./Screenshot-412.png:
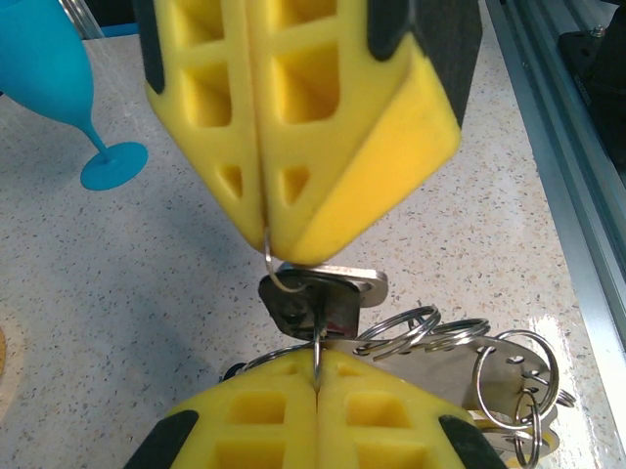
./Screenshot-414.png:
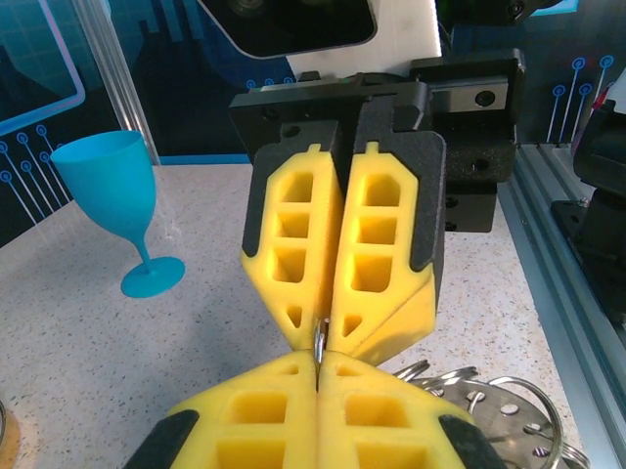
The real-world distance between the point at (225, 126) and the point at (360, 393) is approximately 29.8 inches.
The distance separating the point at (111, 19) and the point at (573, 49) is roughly 30.5 inches.
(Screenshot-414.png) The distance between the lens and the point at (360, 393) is 2.8 inches.
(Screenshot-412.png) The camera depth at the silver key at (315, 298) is 3.8 inches.
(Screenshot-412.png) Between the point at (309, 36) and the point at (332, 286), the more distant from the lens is the point at (332, 286).
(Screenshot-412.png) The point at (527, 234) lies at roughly 10.6 inches from the camera.
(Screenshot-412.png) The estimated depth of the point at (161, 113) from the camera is 2.7 inches.
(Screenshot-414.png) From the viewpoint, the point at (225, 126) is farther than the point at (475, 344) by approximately 17.4 inches.
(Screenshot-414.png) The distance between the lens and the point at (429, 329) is 4.4 inches.
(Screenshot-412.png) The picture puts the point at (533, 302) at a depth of 9.4 inches.
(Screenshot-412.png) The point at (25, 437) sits 9.5 inches from the camera.
